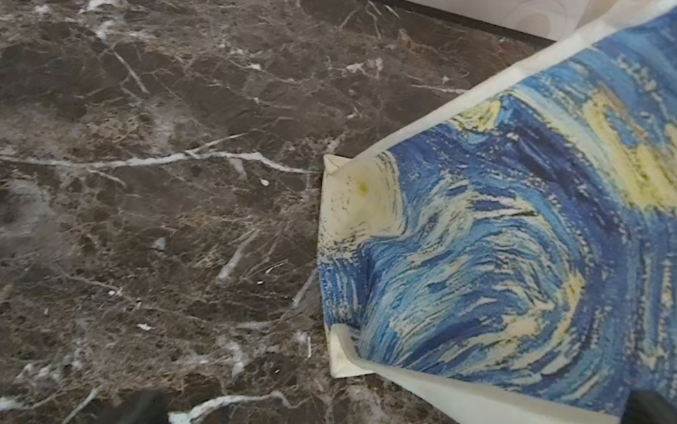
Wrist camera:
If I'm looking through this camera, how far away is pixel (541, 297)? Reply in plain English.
From the viewpoint of this photo, pixel (541, 297) is 21.2 centimeters away.
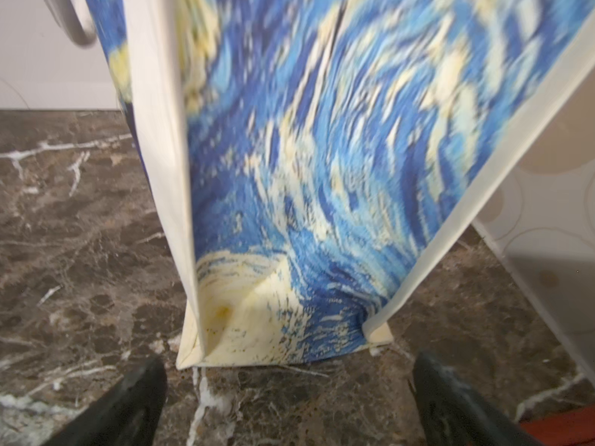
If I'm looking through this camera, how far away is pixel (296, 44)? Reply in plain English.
From the viewpoint of this photo, pixel (296, 44) is 8.8 centimeters away.
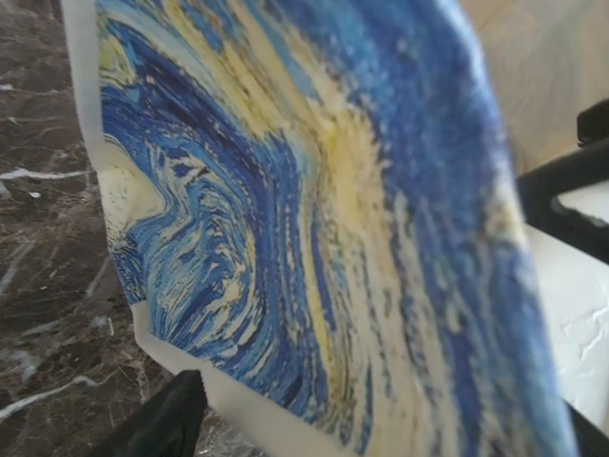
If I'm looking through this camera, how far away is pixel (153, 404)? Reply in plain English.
From the viewpoint of this photo, pixel (153, 404) is 8.7 centimeters away.
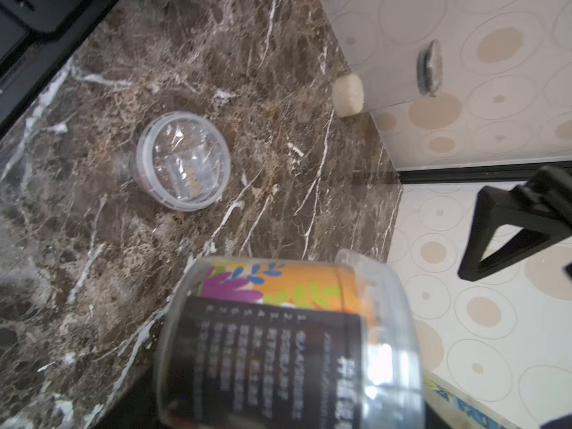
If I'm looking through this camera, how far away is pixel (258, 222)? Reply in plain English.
From the viewpoint of this photo, pixel (258, 222) is 31.8 centimeters away.
